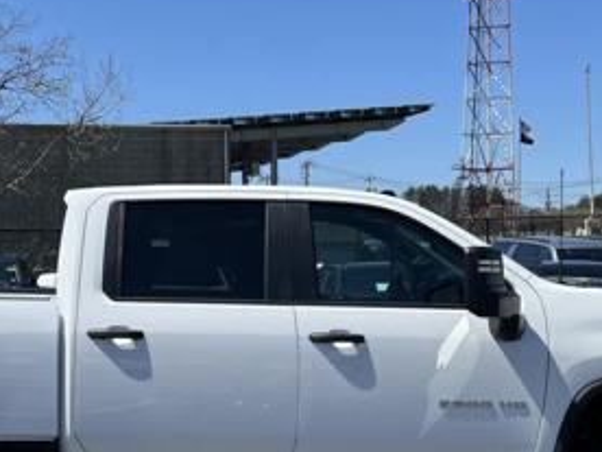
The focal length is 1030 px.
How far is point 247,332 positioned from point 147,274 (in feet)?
1.94

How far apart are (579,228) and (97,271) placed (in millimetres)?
60635

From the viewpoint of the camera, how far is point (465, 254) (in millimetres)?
5033

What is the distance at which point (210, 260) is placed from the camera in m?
5.15

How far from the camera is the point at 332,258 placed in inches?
206

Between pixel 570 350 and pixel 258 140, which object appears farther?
pixel 258 140

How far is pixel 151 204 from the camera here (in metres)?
5.23

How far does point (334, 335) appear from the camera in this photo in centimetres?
496

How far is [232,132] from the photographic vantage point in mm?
31250

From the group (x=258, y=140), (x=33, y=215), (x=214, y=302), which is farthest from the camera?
(x=258, y=140)

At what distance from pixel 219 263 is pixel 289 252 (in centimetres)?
35

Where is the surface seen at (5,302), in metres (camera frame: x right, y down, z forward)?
(-1.44, 0.37, 4.96)

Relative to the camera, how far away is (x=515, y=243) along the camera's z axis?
73.3 feet

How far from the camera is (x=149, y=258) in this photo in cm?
513

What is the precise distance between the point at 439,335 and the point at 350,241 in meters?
0.66

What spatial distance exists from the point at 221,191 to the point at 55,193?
23713mm

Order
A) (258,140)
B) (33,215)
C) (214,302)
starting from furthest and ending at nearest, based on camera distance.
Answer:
(258,140)
(33,215)
(214,302)

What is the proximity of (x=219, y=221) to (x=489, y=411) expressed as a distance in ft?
5.36

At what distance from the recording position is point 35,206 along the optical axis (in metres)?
27.9

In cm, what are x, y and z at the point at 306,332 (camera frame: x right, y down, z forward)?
(3, 52, 497)

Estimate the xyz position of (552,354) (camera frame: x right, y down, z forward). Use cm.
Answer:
(123, 63, 509)

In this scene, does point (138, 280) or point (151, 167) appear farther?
point (151, 167)

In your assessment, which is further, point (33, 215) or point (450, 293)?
point (33, 215)
